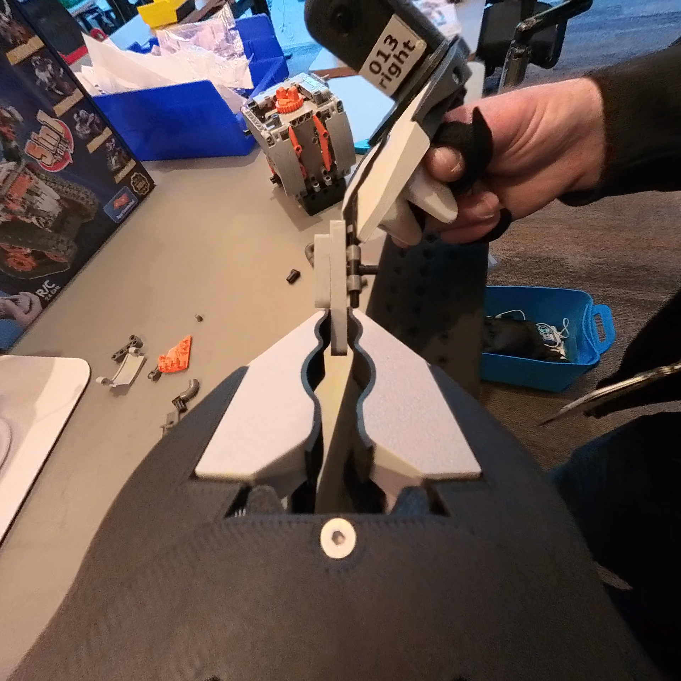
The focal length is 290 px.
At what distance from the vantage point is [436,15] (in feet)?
4.610

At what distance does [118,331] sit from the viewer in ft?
1.088

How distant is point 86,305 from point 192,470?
0.423 meters

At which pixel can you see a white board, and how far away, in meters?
(33, 405), 0.299 meters

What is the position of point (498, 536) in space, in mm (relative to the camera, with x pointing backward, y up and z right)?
(-53, -36, 29)

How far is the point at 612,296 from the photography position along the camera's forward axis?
1255 millimetres

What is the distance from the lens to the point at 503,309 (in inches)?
48.22

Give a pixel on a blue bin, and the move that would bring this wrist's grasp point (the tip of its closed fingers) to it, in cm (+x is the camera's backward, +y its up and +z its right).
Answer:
(173, 118), offset (-27.8, 31.9, -25.2)

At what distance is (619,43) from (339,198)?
3.337 meters

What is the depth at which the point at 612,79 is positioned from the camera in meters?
0.173

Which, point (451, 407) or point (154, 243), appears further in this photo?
point (154, 243)

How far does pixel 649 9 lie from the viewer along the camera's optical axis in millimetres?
2231

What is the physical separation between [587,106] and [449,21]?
1.833 metres

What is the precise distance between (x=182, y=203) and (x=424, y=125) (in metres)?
0.415

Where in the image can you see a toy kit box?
(48, 166)

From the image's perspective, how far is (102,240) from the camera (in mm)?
418

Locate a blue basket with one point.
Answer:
(534, 353)

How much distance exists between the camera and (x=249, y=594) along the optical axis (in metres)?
0.043

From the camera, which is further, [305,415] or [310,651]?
[305,415]

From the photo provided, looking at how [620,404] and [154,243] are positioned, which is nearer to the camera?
[620,404]

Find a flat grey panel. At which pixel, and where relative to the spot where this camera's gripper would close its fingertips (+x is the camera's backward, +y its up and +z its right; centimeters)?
(337, 280), offset (1.1, 1.4, -0.2)

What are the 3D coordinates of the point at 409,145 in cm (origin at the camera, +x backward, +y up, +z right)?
(-14.4, 9.8, 3.5)
